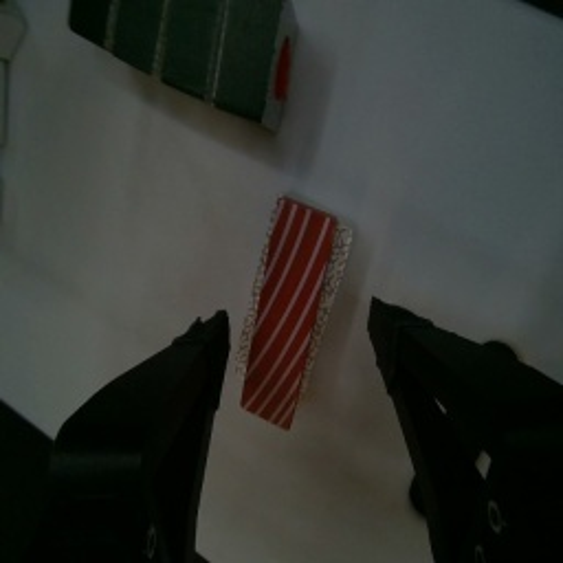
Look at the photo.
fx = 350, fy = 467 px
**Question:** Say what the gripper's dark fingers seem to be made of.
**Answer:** They seem to be made of black plastic.

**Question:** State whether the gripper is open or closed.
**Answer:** It's open.

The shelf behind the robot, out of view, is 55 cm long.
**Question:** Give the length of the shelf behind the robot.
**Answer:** The shelf is 55 cm long.

**Question:** Of the spot seen at (x=130, y=265) and the salmon sushi seen at (x=293, y=335), which has the smaller depth? Return JSON.
**Answer:** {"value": "salmon sushi"}

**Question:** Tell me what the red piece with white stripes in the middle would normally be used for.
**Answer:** It looks like a toy piece of sushi, which would normally be used for pretend play.

